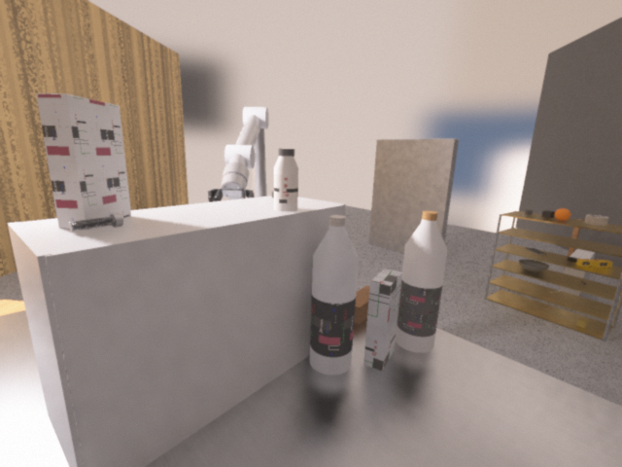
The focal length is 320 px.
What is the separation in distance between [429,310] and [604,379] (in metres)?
1.605

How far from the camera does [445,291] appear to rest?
101.13 inches

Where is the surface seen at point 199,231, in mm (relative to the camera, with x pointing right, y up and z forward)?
(-152, 3, 435)

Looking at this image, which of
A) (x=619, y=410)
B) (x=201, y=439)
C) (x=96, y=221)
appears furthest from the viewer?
(x=619, y=410)

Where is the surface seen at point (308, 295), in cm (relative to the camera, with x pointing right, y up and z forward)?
(-0.5, -12.6, 64.7)

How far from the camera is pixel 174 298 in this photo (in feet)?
1.395

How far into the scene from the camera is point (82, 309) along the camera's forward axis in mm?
345

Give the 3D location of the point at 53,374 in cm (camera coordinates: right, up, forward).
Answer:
(-30.3, -16.6, 37.5)

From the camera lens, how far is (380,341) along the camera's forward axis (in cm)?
63.4

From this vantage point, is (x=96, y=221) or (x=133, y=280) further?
(x=96, y=221)

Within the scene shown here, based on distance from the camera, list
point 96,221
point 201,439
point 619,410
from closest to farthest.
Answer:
point 96,221
point 201,439
point 619,410

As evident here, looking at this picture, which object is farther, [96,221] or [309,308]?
[309,308]

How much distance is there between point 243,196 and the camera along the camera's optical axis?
812 millimetres

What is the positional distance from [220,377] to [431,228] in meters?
0.491

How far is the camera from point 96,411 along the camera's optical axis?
0.376m

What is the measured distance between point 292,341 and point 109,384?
1.073 ft

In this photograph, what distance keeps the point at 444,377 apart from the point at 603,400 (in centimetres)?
27.7

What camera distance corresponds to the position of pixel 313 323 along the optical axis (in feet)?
2.062

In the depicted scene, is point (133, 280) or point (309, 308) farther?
point (309, 308)

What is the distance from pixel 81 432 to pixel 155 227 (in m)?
0.255

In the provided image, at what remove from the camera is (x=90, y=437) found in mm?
377

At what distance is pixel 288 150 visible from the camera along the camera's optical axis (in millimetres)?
568

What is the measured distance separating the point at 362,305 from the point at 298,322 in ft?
0.794
